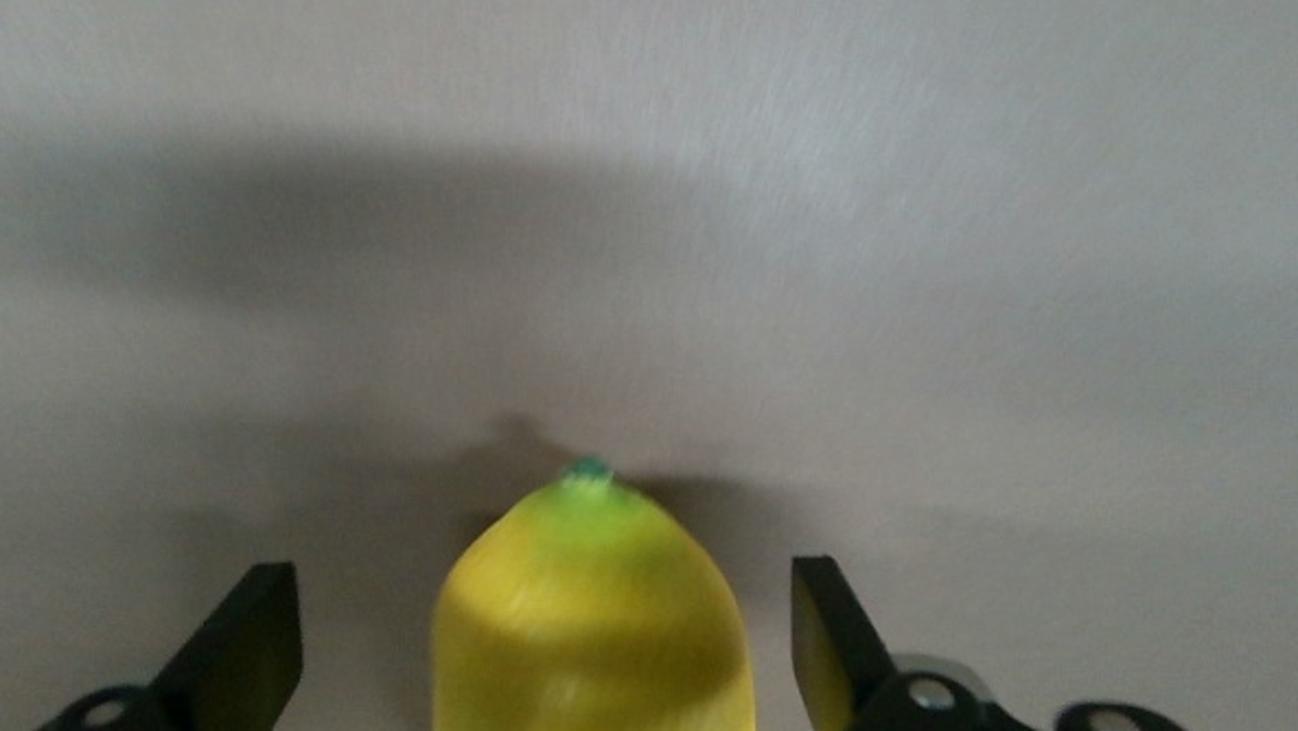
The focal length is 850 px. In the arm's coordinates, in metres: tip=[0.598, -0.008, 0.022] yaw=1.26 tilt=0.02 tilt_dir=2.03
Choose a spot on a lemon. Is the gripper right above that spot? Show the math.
Lemon: at (589, 644)
Spot straight below the gripper: (547, 572)
Offset right in the image ≈ 0.008 m
Offset up in the image ≈ 0.002 m
Image right, in the arm's axes = (cos(yaw), sin(yaw)) = (cos(1.26), sin(1.26)) = (0.306, 0.952)
Image up, in the arm's axes = (-sin(yaw), cos(yaw)) = (-0.952, 0.306)
Move = offset right * image right + offset up * image up = 0.008 * (0.306, 0.952) + 0.002 * (-0.952, 0.306) = (0.001, 0.008) m
Target = tip + move = (0.598, -0.008) + (0.001, 0.008) = (0.599, 0.000) m
Distance to move = sqrt(0.001^2 + 0.008^2) = 0.008 m
Lined up (within 0.02 m)? 0.008 < 0.02, so yes
